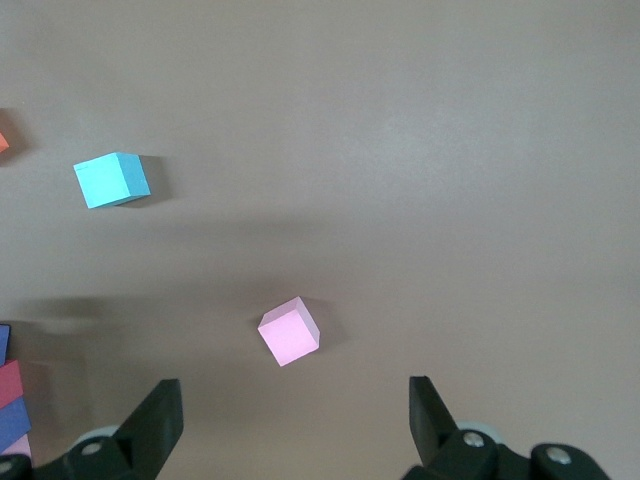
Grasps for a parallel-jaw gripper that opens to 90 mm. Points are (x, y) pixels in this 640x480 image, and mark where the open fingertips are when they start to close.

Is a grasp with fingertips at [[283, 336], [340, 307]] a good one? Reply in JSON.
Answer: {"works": false, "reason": "finger_hits_object"}

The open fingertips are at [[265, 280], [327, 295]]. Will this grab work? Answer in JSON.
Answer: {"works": false, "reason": "misses"}

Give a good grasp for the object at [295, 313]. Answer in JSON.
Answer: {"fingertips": [[256, 322], [320, 319]]}

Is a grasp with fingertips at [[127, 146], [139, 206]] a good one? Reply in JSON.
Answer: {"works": true}

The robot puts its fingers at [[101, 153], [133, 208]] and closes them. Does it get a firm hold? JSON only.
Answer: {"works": true}

